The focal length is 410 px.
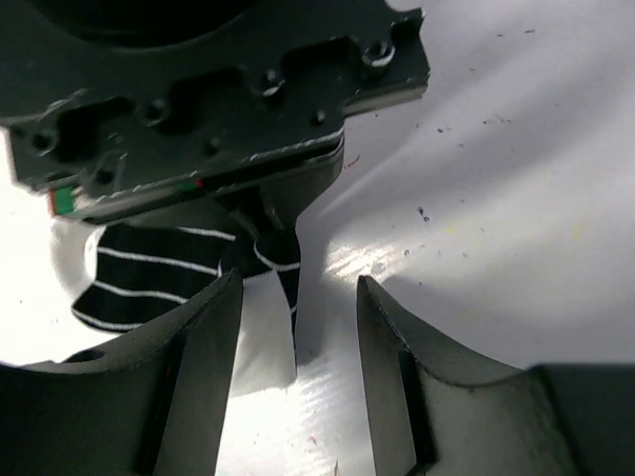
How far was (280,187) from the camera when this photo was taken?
0.104m

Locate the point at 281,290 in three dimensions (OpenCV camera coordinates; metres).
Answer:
(-0.013, 0.020, 0.156)

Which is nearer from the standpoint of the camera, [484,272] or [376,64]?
[376,64]

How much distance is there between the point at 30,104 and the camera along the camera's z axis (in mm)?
72

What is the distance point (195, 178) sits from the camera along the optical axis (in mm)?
79

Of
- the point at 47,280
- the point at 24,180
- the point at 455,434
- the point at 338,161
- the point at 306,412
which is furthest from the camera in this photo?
the point at 47,280

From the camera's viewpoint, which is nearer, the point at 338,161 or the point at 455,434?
the point at 455,434

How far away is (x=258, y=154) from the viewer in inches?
2.99

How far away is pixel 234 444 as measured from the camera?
0.185m

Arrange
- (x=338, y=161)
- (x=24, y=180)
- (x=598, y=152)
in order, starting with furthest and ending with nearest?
(x=598, y=152) > (x=338, y=161) > (x=24, y=180)

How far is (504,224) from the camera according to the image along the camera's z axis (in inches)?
5.91

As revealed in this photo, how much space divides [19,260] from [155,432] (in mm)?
238

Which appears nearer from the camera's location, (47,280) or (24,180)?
(24,180)

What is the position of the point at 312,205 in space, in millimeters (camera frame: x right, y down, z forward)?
(-2, -14, 180)

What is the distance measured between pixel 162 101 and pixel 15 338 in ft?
0.817

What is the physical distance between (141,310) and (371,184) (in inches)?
4.77

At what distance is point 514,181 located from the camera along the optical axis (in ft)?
0.492

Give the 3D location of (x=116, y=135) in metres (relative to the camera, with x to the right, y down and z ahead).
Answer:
(-0.037, -0.019, 0.076)

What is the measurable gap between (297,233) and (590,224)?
0.110m

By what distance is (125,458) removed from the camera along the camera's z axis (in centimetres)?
6.6

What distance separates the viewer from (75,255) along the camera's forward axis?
0.211m

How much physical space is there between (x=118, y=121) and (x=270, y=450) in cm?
15.4

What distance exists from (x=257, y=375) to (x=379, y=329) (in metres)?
0.080
